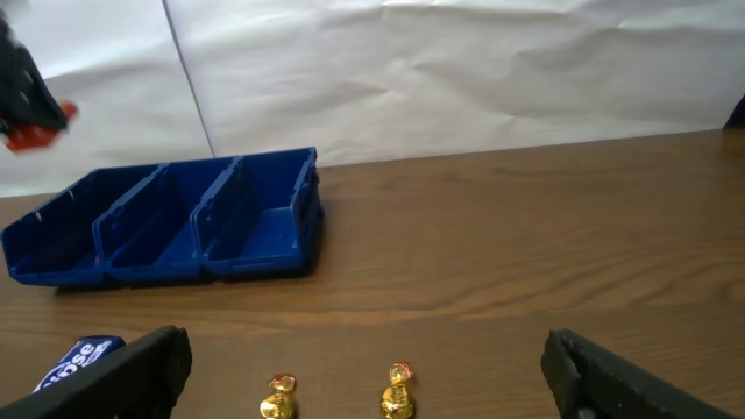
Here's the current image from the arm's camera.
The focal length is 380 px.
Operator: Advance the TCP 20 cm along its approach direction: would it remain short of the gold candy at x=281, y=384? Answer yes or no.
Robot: no
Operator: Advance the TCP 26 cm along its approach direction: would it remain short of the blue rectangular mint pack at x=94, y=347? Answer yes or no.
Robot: no
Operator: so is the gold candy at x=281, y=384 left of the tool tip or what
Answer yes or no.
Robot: yes
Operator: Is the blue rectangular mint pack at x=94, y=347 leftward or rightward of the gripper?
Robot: Confirmed: left.
